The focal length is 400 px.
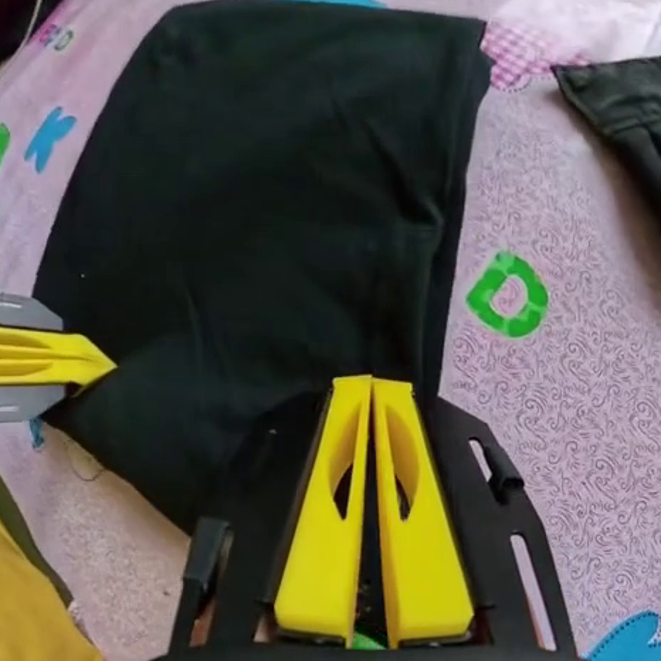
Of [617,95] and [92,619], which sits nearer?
[617,95]

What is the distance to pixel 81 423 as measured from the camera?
18.5cm

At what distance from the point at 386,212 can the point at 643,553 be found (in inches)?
7.44

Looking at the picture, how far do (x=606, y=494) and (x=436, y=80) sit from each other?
19.9cm

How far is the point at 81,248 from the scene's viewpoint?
20.5cm

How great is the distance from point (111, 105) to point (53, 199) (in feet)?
0.40

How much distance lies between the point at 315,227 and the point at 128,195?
0.11 meters

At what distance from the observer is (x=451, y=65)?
0.16 meters

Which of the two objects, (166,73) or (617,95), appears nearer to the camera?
(617,95)

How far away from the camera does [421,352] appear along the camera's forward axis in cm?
15.4

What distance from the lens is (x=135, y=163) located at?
0.20 m

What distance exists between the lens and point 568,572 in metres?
0.13

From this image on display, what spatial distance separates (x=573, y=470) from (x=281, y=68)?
23.8cm

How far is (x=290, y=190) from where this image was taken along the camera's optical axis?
6.83 inches

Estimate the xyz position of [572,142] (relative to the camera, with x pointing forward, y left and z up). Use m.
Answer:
(0.167, -0.118, 0.099)

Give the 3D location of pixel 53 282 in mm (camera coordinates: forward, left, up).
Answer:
(210, 168, 32)

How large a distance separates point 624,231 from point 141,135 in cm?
25.7

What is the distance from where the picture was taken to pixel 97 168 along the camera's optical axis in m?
0.21

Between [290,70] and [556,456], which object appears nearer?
[556,456]

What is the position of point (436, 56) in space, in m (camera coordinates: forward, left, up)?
(0.163, -0.047, 0.133)

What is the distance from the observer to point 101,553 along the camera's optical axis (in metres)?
0.21
